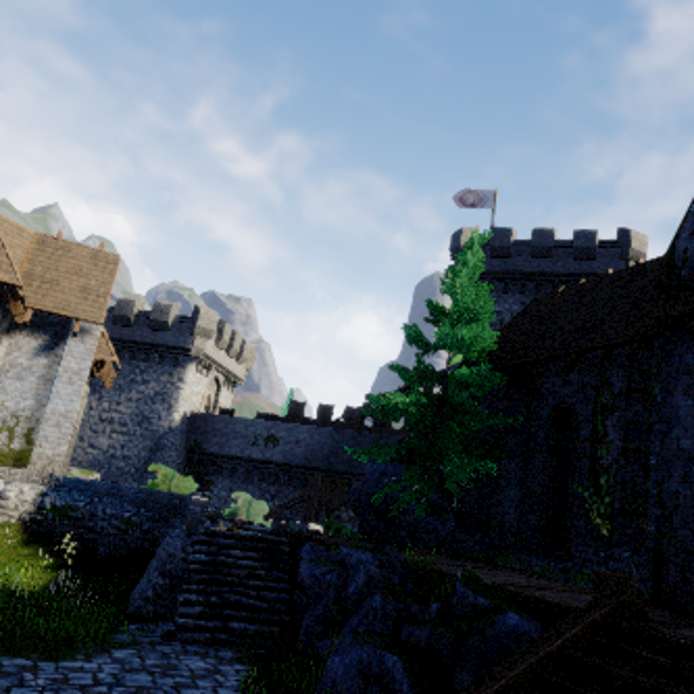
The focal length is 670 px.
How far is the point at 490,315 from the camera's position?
63.4 feet

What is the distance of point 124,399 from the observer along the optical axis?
1812 inches

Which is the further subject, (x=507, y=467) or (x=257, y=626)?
(x=507, y=467)

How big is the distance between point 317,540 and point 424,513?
2.92m

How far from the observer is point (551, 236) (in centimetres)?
3865

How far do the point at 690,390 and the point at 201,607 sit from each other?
414 inches

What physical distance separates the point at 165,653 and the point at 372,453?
7848 mm

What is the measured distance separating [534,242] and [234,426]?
22.8m

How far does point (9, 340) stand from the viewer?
2430 centimetres

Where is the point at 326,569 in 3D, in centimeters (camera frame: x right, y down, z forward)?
(-33, 442, 1362)

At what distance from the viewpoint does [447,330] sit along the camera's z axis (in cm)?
1853

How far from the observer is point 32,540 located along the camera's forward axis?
21.0 m

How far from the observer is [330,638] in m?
11.7

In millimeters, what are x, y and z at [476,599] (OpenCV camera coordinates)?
(1859, 3528, 9354)

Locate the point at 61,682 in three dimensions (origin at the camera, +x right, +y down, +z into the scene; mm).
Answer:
(-4008, 4798, 10366)

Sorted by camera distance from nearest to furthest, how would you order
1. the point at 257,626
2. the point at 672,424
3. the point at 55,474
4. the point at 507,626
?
1. the point at 507,626
2. the point at 672,424
3. the point at 257,626
4. the point at 55,474

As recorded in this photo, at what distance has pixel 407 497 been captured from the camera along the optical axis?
1786cm

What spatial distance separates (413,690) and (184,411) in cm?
3926

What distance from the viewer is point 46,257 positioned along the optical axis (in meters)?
26.0

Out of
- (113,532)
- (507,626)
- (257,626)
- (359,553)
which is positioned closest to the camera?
(507,626)

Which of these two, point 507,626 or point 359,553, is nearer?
point 507,626

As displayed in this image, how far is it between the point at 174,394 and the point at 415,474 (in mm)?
29862

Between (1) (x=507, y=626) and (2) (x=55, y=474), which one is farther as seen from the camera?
(2) (x=55, y=474)
